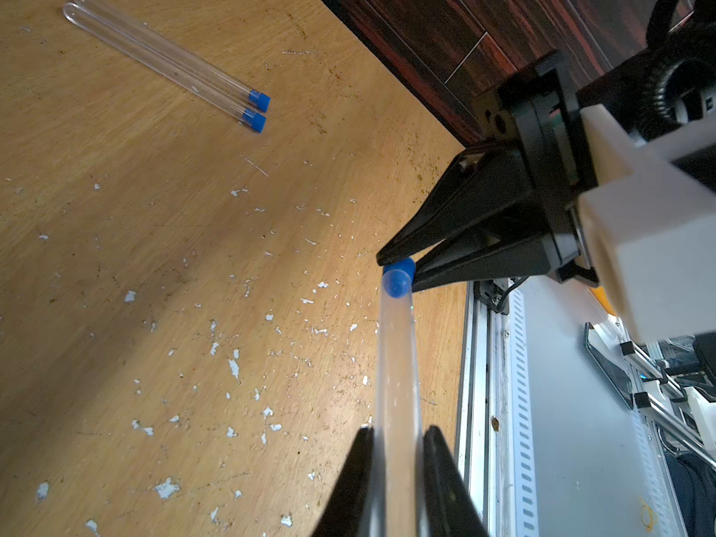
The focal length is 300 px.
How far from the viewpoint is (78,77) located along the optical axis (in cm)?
26.9

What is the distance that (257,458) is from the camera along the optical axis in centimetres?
22.1

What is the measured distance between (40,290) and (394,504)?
24.2cm

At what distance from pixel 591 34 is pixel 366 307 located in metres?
0.59

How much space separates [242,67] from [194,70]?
0.06 m

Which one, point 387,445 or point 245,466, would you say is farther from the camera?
point 245,466

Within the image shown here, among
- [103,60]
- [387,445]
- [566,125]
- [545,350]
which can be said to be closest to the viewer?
[387,445]

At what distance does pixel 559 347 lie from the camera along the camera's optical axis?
507 mm

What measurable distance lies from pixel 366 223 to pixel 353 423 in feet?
0.69

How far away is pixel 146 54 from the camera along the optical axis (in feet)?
1.01

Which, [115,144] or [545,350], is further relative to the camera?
[545,350]

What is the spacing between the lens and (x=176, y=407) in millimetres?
212

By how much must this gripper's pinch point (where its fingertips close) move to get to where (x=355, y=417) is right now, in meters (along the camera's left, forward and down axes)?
(0.012, 0.176, 0.073)

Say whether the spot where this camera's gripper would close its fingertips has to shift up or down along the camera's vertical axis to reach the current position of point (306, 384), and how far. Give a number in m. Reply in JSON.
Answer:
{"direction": "down", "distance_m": 0.040}

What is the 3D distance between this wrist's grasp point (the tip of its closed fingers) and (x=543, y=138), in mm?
125

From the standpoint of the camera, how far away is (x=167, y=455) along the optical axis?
0.656ft

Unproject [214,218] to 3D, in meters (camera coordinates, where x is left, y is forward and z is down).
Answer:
(0.122, 0.278, -0.041)

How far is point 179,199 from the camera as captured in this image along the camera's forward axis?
26.9cm

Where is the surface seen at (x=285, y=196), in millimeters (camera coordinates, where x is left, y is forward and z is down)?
(73, 327, -70)

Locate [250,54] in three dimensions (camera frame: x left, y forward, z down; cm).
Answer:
(12.7, 38.7, -24.3)

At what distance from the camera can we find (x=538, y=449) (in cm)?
37.0

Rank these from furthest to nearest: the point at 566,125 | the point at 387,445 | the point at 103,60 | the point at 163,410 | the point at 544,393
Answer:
the point at 544,393 > the point at 103,60 > the point at 163,410 > the point at 566,125 > the point at 387,445

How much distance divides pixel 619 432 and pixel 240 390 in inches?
26.10

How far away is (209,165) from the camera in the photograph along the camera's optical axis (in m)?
0.30

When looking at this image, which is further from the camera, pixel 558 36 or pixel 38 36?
pixel 558 36

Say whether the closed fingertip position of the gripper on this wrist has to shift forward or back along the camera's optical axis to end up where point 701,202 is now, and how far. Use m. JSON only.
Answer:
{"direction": "back", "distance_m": 0.035}

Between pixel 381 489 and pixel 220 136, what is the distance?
33.0 cm
